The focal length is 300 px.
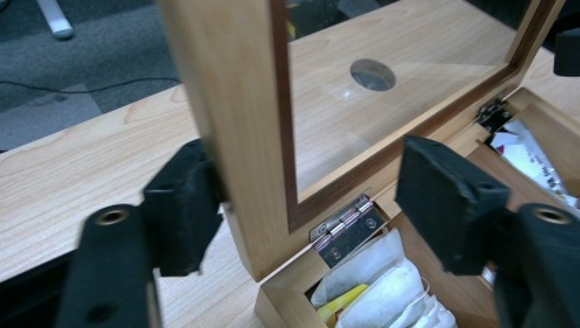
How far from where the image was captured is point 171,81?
46.25 inches

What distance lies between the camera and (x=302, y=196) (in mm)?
120

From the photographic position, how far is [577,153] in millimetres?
197

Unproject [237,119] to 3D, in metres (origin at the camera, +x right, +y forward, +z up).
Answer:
(-0.012, 0.069, 0.010)

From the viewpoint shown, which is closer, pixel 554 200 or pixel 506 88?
pixel 554 200

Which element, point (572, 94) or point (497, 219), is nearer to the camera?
point (497, 219)

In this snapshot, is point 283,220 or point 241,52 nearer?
point 241,52

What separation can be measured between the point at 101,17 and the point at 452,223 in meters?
1.676

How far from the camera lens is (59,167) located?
209mm

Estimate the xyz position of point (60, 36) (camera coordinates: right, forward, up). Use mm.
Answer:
(-934, 1200, 523)

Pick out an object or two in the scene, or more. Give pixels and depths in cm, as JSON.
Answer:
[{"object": "hinge", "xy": [345, 228], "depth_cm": 13.4}]

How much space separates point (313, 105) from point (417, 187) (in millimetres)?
210

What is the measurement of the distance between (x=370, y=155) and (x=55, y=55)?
146.5 centimetres

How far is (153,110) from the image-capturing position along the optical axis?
0.816 feet

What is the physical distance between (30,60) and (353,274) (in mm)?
1486

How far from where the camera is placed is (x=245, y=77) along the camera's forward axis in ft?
0.229

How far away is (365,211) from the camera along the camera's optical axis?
0.140m

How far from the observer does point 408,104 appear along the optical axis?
0.295 m
